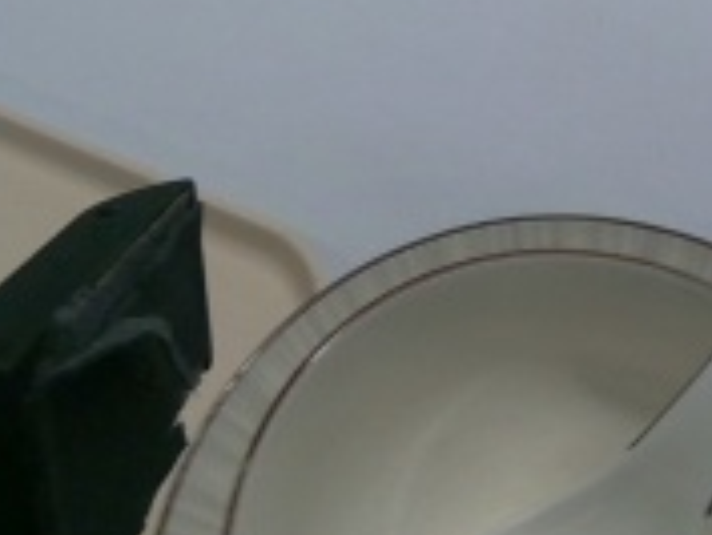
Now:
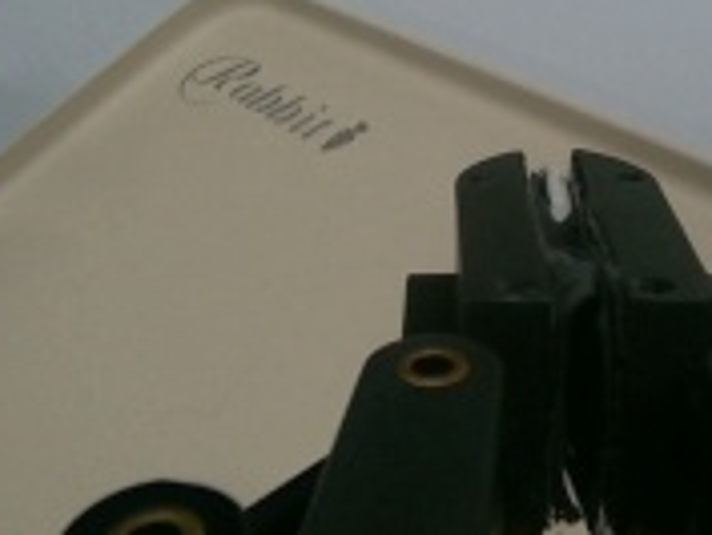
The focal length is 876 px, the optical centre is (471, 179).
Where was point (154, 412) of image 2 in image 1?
out of view
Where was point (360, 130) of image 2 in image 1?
out of view
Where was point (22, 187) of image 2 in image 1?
out of view
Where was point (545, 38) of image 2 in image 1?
out of view
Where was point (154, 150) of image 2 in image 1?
out of view
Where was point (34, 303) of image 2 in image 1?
out of view
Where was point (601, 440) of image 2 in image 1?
on the gripper
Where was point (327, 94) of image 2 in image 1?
out of view
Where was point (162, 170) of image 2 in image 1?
out of view
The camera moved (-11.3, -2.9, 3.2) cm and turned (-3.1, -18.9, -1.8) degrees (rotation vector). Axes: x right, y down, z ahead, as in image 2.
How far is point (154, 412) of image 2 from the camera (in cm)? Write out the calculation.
In image 1: out of view, so can't triangulate
Estimated depth ≈ 28.2 cm
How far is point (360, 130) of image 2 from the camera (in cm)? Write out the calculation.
In image 1: out of view, so can't triangulate
Estimated depth ≈ 34.0 cm
